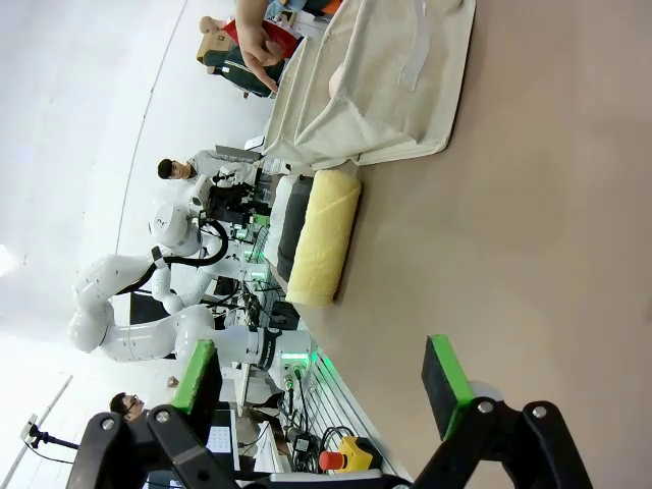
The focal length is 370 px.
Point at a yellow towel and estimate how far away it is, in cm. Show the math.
Location: (322, 245)
Opposite edges: (307, 305), (341, 172)
Size in the image = √((341 − 307)² + (305 − 172)²) = 137 px
True size ≈ 20.9 cm
Depth = focal length × true size ÷ size in the image = 370 × 20.9 ÷ 137 = 56.4 cm
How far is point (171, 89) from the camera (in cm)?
405.5
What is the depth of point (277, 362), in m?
1.042
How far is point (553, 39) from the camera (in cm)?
23.4
